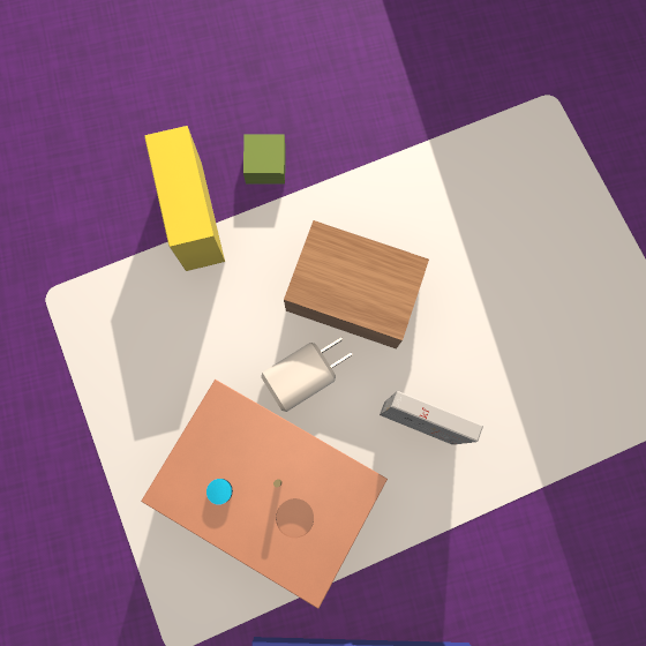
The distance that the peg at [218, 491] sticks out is 0.6cm.
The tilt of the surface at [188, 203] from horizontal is 0°.
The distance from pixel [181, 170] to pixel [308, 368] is 15.7cm.
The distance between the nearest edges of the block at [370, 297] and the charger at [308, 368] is 0.7cm.
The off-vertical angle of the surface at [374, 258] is 90°.
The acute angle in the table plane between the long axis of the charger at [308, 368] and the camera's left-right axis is 32°.
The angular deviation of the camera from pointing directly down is 12°.
